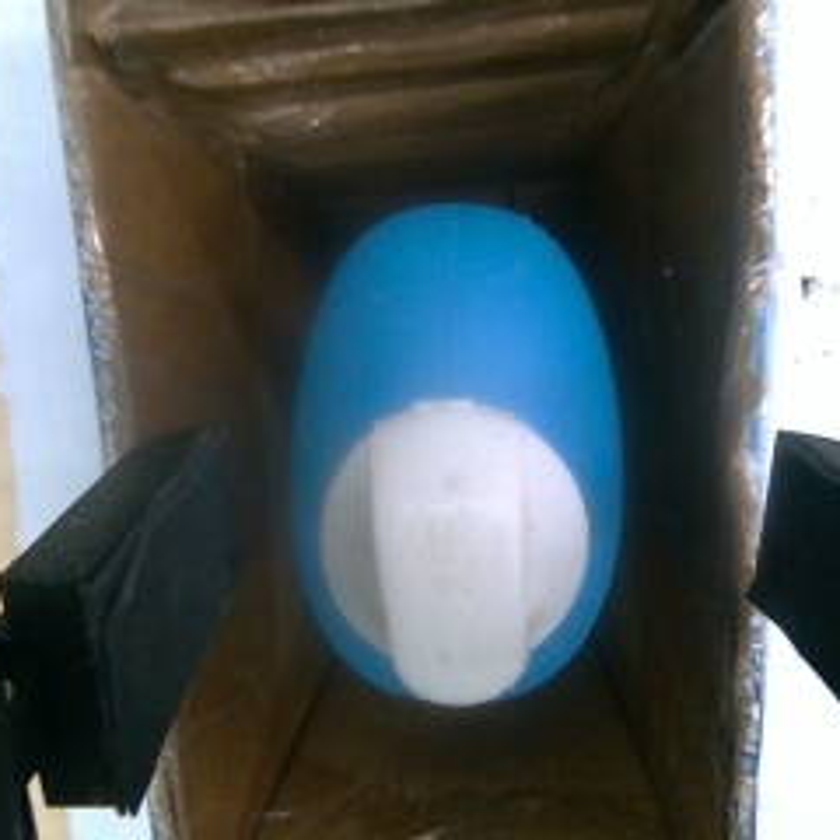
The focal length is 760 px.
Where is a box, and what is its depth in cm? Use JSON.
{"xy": [274, 117], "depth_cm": 17.2}
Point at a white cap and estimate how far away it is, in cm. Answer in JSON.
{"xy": [456, 512], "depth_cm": 8.5}
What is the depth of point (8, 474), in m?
0.311
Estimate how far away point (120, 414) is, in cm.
12.2
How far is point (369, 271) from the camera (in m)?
0.123
